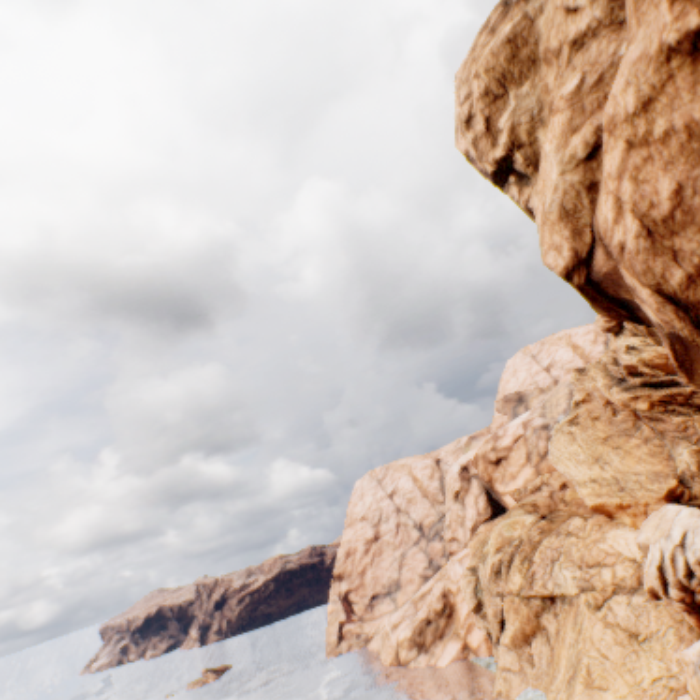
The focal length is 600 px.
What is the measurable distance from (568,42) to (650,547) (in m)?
49.4

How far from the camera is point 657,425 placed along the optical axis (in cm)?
4977

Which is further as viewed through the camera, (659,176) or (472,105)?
(472,105)

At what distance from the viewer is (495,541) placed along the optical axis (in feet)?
224

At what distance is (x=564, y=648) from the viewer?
54.6 m

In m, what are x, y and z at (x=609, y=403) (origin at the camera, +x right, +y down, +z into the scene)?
(25.11, 5.11, 56.72)

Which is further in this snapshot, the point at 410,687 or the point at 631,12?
the point at 410,687

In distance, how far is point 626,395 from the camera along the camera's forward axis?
167 feet

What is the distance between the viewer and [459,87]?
1286cm

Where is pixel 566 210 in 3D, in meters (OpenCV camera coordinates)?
(3.10, -1.99, 8.42)

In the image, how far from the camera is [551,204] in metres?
8.60

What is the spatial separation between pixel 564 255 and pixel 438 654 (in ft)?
263

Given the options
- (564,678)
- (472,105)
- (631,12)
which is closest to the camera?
(631,12)

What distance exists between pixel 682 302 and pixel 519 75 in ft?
19.4

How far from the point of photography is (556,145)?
8.59 metres

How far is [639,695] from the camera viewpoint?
46.5m

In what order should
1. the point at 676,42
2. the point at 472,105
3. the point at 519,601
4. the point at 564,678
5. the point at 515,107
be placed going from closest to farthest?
the point at 676,42
the point at 515,107
the point at 472,105
the point at 564,678
the point at 519,601

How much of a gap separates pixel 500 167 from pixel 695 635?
5120 centimetres

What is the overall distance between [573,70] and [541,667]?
6194 centimetres

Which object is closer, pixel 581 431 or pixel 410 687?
pixel 581 431

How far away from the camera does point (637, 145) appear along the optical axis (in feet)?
22.2

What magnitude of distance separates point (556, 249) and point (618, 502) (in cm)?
5620

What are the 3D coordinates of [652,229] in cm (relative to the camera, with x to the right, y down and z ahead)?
(351, -140, 679)
